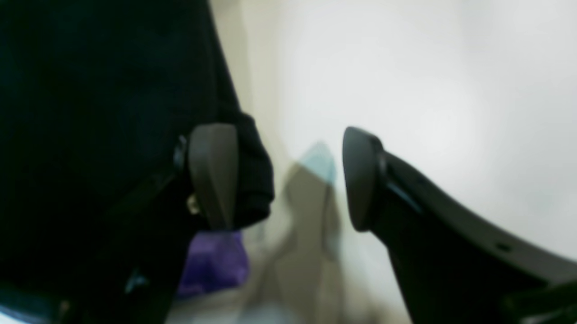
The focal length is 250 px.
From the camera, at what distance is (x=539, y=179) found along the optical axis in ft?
0.402

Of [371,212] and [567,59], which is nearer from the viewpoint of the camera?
[371,212]

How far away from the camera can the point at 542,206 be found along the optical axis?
0.122 m

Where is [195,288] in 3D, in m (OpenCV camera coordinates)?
(-0.047, 0.064, 0.124)

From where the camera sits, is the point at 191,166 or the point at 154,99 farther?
the point at 154,99

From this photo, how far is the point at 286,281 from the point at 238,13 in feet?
0.481

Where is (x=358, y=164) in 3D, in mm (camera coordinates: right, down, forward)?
(25, 1, 91)

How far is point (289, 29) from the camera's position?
135 millimetres

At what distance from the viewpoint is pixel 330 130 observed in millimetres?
131

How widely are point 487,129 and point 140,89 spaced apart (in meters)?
0.177

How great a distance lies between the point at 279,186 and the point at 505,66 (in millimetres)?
132

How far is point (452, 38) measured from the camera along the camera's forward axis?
0.129 meters

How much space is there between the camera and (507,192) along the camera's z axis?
0.405 ft

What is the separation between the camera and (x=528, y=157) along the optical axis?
12.3 centimetres

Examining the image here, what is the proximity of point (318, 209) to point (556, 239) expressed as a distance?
12.0 cm

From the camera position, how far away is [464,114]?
0.127m

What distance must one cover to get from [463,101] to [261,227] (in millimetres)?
123

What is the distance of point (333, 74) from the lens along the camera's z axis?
0.434 feet

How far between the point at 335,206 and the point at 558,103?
0.410ft

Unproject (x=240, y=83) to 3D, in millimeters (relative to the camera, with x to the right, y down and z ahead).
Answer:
(-26, -42, 132)
